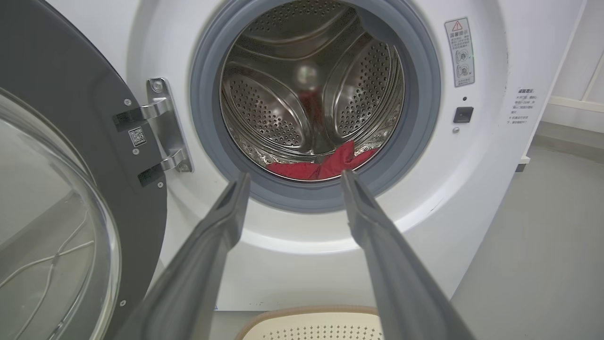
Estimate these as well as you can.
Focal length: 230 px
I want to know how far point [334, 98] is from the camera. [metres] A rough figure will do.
Somewhere near 0.70 metres.
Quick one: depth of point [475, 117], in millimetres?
It's 321 millimetres away.
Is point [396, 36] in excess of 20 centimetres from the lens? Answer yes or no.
yes
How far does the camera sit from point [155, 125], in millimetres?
Approximately 328 millimetres.
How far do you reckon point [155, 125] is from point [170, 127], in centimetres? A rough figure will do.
It's about 2 centimetres.
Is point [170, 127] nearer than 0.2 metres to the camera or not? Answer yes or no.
no
